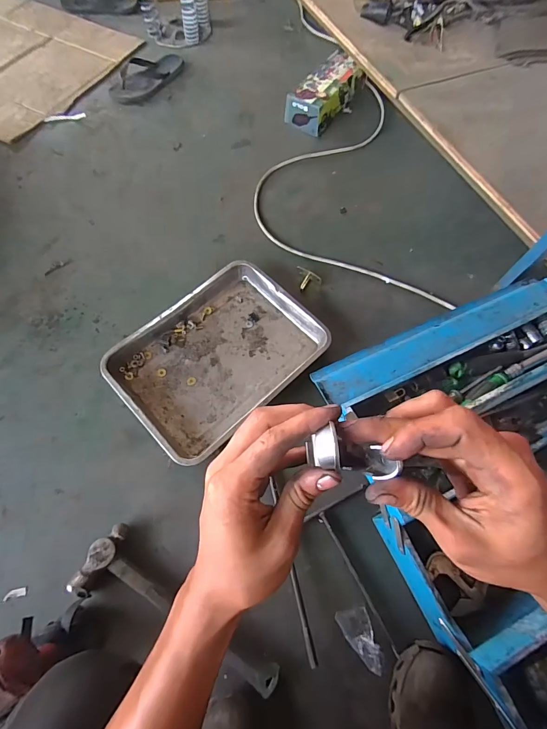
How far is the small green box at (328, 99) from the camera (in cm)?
103.4
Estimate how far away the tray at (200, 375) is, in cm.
75.0
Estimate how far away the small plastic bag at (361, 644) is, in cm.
57.1
